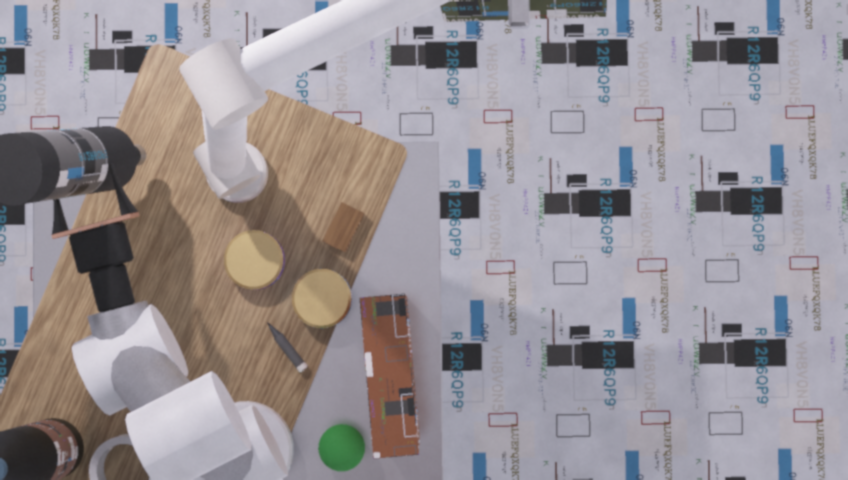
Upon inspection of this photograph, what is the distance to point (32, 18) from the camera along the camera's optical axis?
9.433ft

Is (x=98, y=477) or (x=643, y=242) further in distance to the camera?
(x=643, y=242)

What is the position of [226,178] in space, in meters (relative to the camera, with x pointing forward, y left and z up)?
(2.036, 0.266, 0.083)

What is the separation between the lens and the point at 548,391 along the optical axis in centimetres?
283.9

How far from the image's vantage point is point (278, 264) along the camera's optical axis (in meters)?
2.159

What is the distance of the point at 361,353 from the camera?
2.190 m

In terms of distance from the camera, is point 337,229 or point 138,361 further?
point 337,229

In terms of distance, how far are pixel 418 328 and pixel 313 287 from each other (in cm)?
16.5

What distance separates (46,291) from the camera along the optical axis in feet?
7.192

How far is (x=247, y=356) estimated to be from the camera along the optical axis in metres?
2.187

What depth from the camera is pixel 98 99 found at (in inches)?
112.88

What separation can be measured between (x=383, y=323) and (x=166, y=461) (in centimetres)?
32.1

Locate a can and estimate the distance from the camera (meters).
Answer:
(254, 260), 2.159 meters

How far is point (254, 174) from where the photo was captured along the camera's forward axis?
2.052m

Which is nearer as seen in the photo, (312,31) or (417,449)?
(312,31)

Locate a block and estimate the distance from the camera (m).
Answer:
(343, 227), 2.177 m

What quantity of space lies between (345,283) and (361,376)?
5.51 inches

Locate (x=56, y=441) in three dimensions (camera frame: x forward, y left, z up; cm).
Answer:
(204.1, 49.5, -27.2)

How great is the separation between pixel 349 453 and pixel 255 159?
43.9 centimetres
